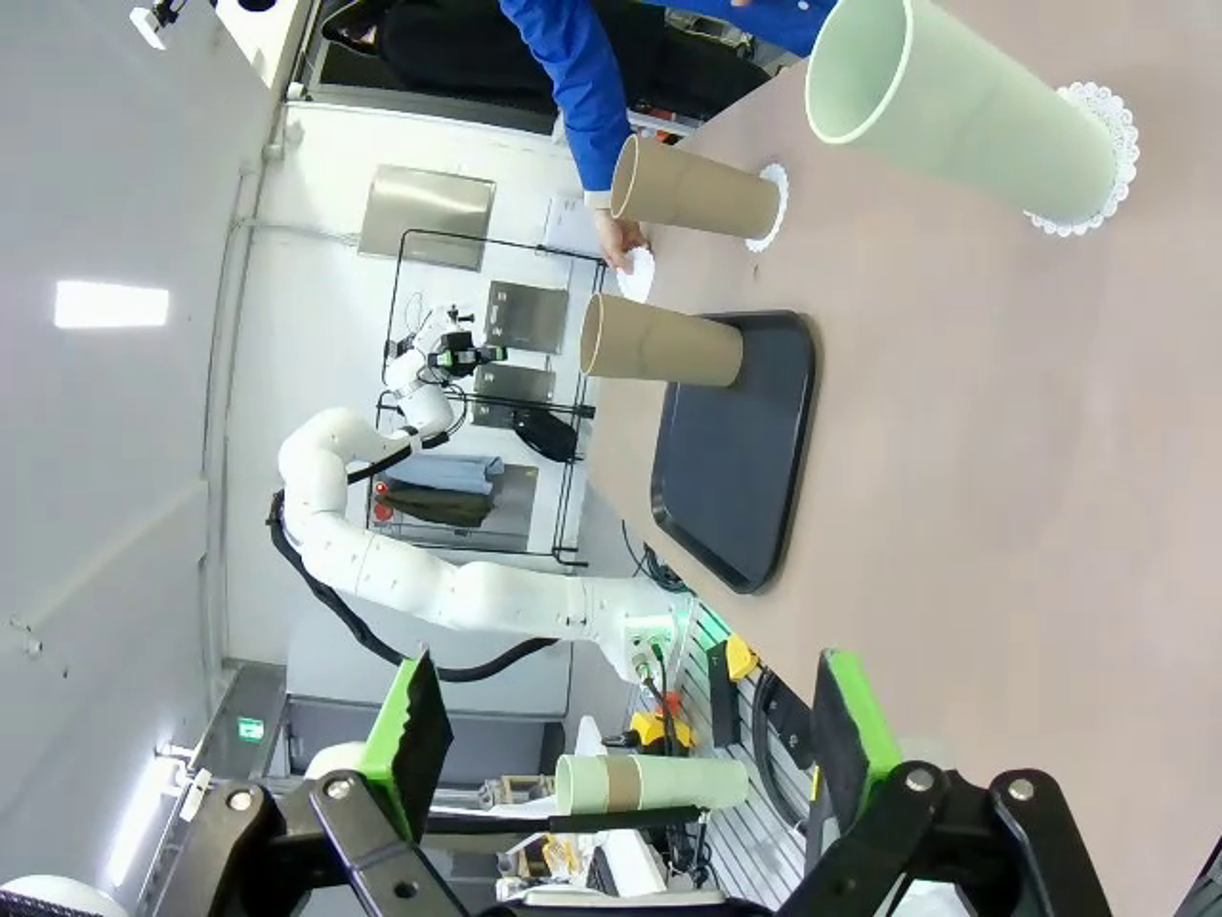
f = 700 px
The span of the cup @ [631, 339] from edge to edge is 69 mm.
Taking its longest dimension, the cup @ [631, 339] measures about 166 mm.
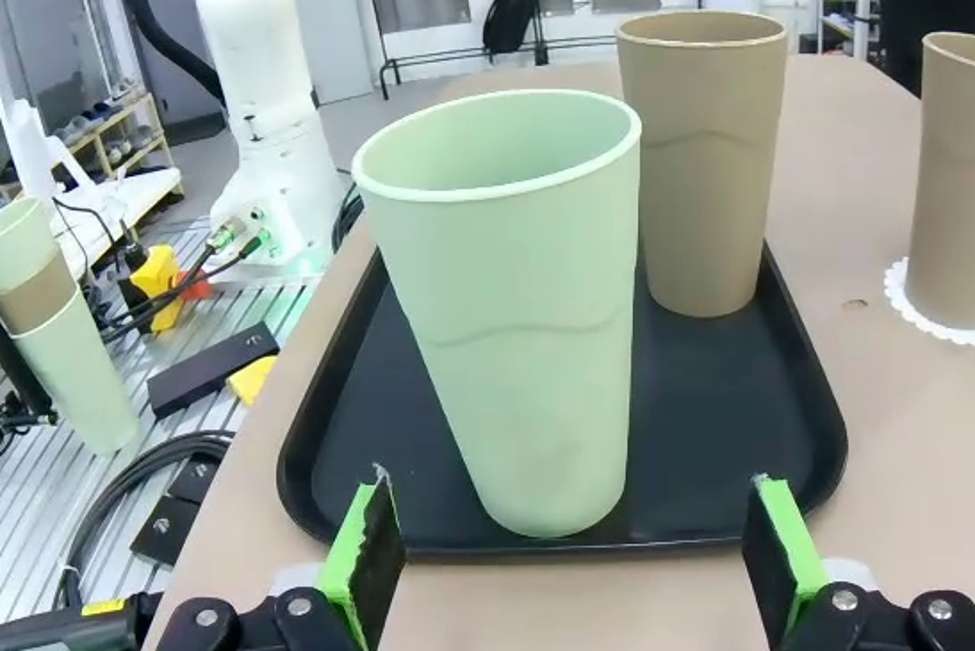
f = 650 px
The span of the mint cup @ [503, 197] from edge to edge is 71 mm.
